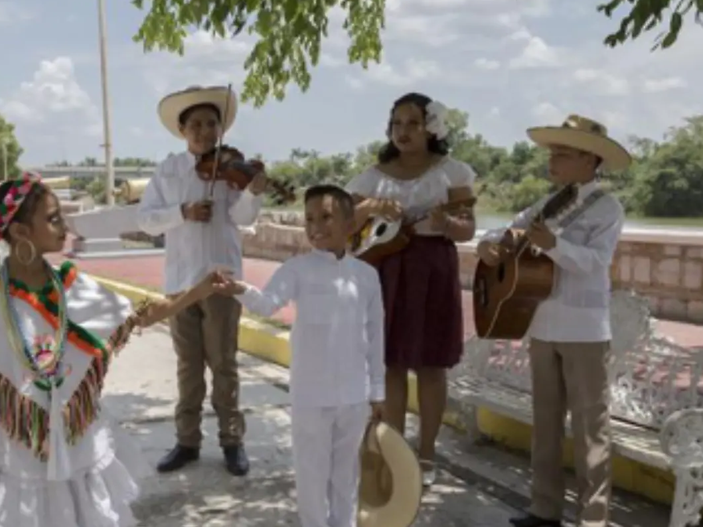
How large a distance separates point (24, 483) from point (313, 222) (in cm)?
133

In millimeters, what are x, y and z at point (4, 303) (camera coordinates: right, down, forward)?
(-1017, 117, 2557)

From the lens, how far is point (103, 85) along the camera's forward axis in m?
23.8

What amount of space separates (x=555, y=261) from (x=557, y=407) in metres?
0.68

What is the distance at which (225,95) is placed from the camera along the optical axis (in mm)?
4367

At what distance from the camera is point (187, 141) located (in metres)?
4.47

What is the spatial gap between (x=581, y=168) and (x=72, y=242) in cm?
1829

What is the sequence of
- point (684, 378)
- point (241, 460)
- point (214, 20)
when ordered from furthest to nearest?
point (684, 378) > point (241, 460) > point (214, 20)

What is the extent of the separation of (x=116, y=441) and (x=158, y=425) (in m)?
2.83

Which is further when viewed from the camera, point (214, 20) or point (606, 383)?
point (606, 383)

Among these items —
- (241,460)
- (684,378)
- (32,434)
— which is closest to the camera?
(32,434)

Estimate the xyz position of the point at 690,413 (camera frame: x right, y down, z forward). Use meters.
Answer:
(1.30, 0.58, 3.51)

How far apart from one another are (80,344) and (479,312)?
6.36ft

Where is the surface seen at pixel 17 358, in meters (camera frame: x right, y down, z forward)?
(-0.98, 0.28, 2.56)

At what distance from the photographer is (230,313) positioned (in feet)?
15.1

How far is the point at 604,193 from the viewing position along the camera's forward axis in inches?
146

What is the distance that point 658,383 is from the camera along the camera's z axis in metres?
4.45

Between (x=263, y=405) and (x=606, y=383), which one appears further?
(x=263, y=405)

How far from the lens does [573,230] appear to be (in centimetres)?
366

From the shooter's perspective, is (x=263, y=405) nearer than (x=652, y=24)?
No

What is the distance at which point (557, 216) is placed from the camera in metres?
3.72

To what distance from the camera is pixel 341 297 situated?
3236mm

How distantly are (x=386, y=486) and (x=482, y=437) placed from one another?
1.88 m
